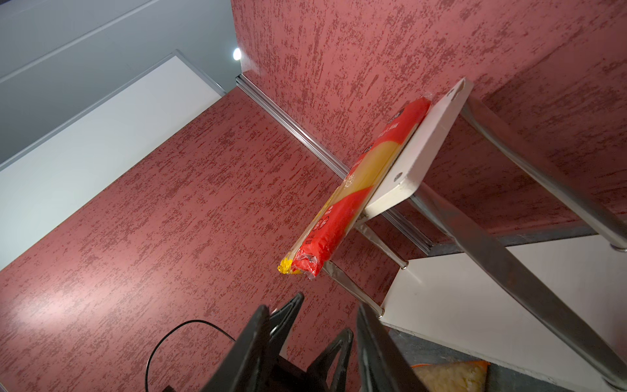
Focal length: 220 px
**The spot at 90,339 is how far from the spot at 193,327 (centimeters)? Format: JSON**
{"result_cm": 25.1}

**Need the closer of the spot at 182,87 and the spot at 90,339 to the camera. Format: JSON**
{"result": "spot at 90,339"}

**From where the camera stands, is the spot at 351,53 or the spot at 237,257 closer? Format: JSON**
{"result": "spot at 351,53"}

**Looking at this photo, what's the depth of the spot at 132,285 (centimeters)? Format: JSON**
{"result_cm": 62.8}

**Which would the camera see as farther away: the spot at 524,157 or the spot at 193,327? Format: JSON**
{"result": "spot at 193,327"}

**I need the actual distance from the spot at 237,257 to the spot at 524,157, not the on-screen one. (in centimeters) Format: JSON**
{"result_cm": 69.6}

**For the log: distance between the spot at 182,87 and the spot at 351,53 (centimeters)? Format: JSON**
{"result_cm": 69.4}

